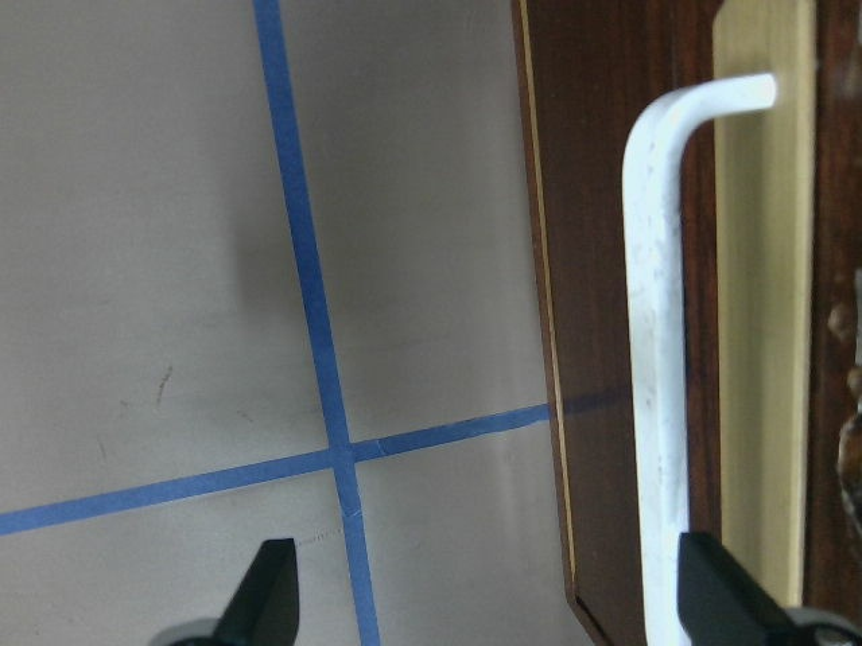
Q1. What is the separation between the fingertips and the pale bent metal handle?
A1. 0.108 m

